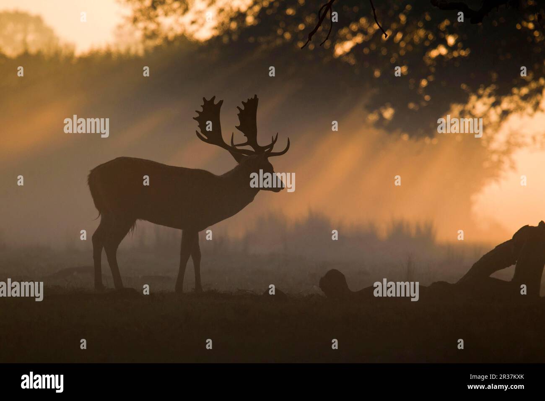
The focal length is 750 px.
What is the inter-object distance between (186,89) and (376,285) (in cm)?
2128

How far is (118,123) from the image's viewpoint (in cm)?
3897

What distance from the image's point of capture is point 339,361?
1058cm

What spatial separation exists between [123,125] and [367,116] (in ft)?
47.7

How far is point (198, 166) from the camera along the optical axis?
1437 inches

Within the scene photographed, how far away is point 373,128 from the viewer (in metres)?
31.5

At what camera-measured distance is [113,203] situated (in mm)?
15516

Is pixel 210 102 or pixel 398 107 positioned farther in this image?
pixel 398 107

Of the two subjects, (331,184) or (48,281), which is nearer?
(48,281)

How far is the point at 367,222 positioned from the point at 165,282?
14.6 m

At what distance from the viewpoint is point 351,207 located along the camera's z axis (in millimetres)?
34875

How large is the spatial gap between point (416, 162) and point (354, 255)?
698 centimetres

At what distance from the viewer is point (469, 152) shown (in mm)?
31781

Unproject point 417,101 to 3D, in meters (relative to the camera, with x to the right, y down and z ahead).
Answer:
(5.22, -3.55, 26.80)

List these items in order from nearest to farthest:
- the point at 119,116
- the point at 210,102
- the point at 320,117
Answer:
the point at 210,102
the point at 320,117
the point at 119,116

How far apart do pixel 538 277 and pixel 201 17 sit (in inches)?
743

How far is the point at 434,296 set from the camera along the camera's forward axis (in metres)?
15.2

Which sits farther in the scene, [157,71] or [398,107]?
[157,71]

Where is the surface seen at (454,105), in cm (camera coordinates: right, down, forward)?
(660, -346, 2705)

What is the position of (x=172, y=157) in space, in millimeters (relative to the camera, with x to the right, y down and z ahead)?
(-5055, -2203, 37875)

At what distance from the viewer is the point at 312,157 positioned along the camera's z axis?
3628 cm

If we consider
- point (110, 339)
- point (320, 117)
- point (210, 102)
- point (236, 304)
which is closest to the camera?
point (110, 339)

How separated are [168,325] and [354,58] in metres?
17.5
